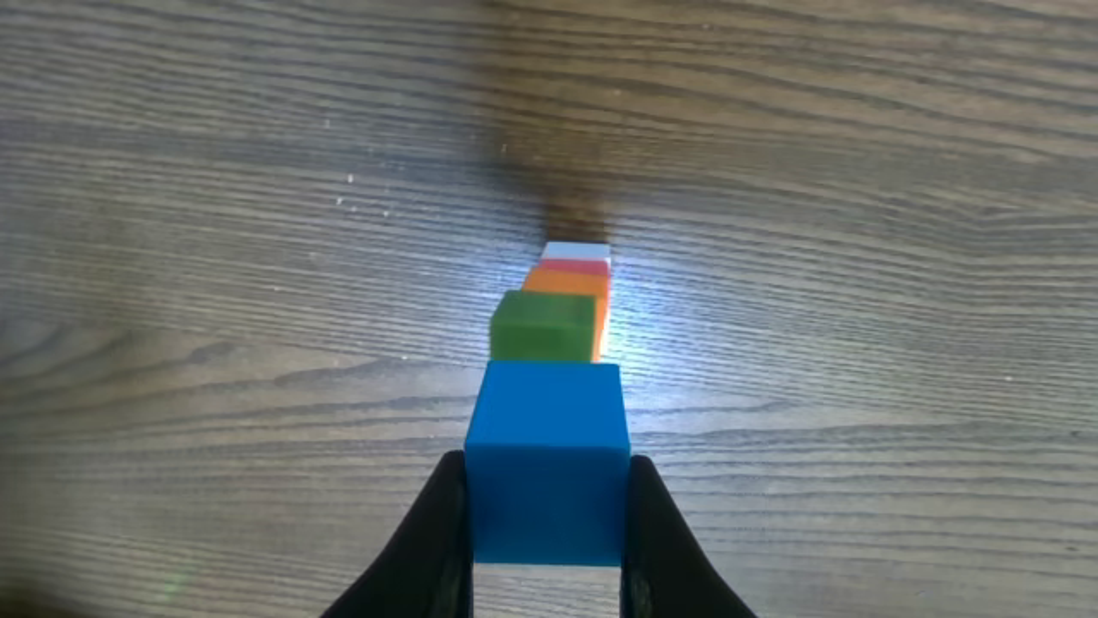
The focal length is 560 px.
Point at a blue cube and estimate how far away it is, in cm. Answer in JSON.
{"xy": [546, 440], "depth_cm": 8.5}
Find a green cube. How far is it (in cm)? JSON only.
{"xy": [542, 323], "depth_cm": 14.0}
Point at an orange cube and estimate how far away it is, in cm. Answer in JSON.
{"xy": [546, 280], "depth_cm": 17.1}
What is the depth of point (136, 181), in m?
0.239
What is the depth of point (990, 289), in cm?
22.6
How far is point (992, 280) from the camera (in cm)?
22.5
